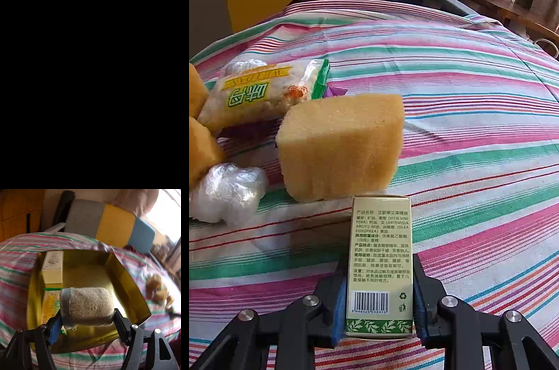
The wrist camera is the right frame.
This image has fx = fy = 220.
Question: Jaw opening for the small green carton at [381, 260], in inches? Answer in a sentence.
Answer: For the small green carton at [381, 260], the width is 1.2in.

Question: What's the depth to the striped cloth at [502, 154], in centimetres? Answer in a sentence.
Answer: Measured from the camera, the striped cloth at [502, 154] is 16.4cm away.

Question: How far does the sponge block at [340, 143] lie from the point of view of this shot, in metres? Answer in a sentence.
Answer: The camera sees the sponge block at [340, 143] at a depth of 0.101m.

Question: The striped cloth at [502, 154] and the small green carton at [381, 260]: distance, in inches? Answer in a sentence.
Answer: In the real scene, the striped cloth at [502, 154] and the small green carton at [381, 260] are separated by 5.6in, point to point.

